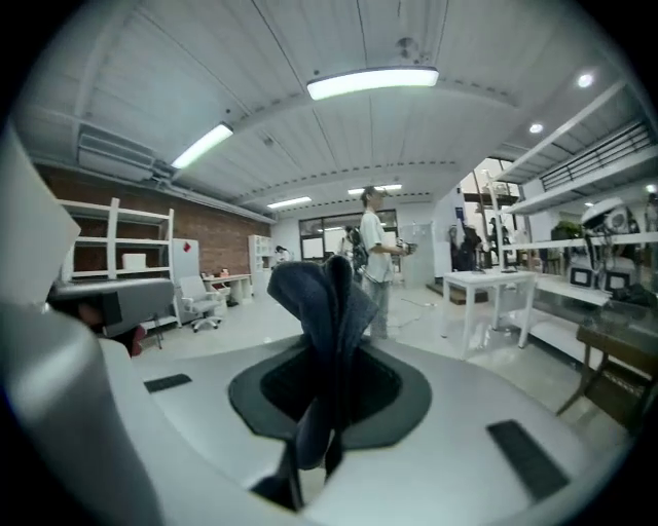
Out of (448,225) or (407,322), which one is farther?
(448,225)

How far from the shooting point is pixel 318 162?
9.049ft

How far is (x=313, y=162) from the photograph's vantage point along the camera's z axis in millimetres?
2748

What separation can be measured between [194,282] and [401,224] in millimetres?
5385

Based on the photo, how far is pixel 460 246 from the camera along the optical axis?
3.960 m

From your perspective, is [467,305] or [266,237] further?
[266,237]

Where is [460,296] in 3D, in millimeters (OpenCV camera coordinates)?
(2525, 752, 2562)

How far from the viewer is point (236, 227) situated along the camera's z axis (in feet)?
13.435

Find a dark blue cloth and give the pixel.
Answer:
(320, 293)

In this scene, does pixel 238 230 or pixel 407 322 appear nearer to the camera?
pixel 407 322

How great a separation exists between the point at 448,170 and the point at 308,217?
4181 millimetres

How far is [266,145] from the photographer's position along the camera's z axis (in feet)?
6.789

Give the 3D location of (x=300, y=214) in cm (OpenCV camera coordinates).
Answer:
(-114.5, -154.4, 515.7)

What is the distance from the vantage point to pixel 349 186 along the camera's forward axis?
153.13 inches

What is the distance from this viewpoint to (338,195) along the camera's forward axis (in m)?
4.448

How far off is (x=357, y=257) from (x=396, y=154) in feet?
7.930

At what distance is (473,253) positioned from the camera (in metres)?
3.824

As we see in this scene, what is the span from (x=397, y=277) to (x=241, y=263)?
16.076ft
